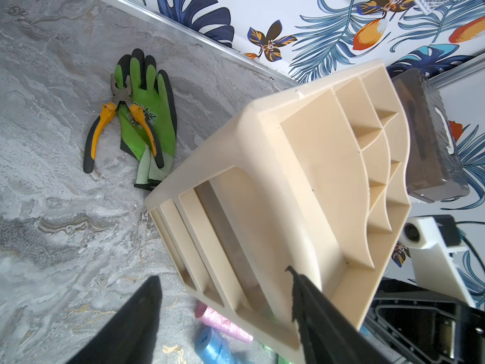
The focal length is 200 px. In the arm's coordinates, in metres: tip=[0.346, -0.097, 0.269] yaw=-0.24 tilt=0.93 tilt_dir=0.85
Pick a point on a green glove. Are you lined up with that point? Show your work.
Green glove: at (146, 111)
Going straight down, the gripper lands at: (140, 258)
Gap right in the image ≈ -0.019 m (as if seen from straight overhead; perspective puts the point's pixel right of the landing spot)
Gap up in the image ≈ 0.224 m
Image right, in the arm's axes = (cos(yaw), sin(yaw)) = (cos(-0.24), sin(-0.24)) = (0.971, -0.238)
Image up, in the arm's axes = (-sin(yaw), cos(yaw)) = (0.238, 0.971)
Move = gap right × image right + gap up × image up = -0.019 × (0.971, -0.238) + 0.224 × (0.238, 0.971) = (0.035, 0.222) m
Goal = tip + move = (0.346, -0.097) + (0.035, 0.222) = (0.381, 0.125) m
Length of the move = √(0.035² + 0.222²) = 0.225 m
Lined up (within 0.02 m)? 0.225 ≥ 0.02, so no
